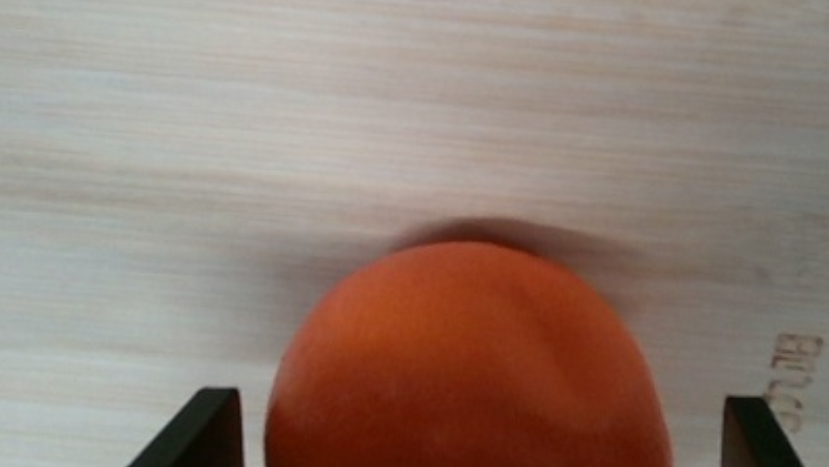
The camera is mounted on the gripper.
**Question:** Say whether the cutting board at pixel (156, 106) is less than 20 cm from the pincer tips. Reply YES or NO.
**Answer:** YES

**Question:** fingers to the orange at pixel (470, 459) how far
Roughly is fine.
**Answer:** Looks like 4 cm.

